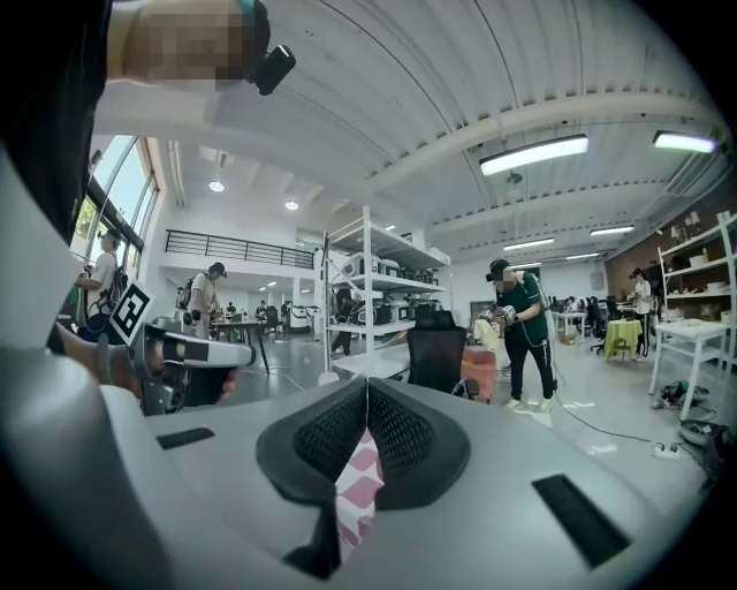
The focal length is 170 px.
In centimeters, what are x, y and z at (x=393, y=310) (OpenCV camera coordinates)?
(27.3, 18.5, 186.1)

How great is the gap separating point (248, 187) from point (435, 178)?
6.133 m

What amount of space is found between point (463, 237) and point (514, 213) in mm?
1689

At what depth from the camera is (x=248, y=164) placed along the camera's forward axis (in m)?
3.793

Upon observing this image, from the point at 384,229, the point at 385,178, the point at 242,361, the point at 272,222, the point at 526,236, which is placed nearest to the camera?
the point at 242,361

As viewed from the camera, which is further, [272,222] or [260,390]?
[272,222]

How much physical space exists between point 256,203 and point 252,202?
0.488ft

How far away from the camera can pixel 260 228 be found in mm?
6106

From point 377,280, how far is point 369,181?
5.330 ft

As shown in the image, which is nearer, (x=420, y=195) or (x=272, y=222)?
(x=420, y=195)

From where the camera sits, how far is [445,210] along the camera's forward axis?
115.49 inches

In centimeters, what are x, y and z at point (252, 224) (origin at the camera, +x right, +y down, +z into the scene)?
(-454.1, -273.8, 586.8)

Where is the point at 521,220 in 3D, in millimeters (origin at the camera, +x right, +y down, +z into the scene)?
(3253, -1549, 2829)

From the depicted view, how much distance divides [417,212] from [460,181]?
1070 mm

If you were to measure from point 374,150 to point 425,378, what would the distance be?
244.1 centimetres

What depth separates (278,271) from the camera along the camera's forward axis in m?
6.725

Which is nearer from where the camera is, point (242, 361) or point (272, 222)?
point (242, 361)

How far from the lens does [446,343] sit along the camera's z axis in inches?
54.79

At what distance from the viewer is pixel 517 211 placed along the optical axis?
236.9 centimetres

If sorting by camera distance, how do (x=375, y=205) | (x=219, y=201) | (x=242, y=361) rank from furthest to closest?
(x=219, y=201) > (x=375, y=205) > (x=242, y=361)

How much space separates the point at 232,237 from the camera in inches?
212.52

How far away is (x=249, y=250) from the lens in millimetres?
5939

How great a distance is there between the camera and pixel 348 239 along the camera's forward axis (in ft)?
5.438
